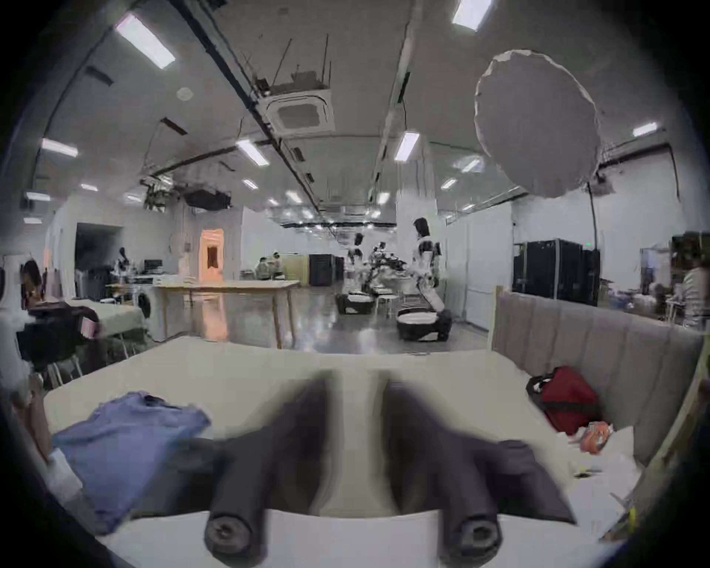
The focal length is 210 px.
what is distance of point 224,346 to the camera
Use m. 1.057 m, roughly.
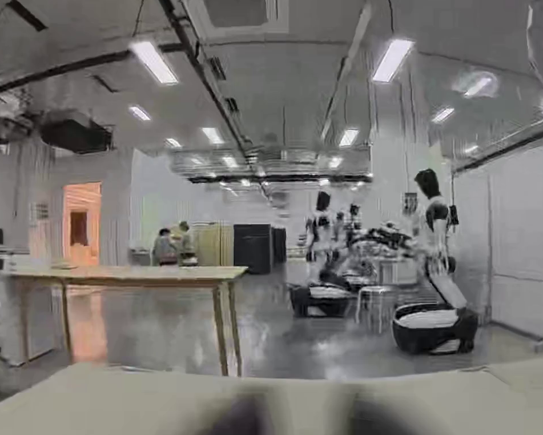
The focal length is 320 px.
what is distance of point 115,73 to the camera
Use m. 6.887 m, roughly.
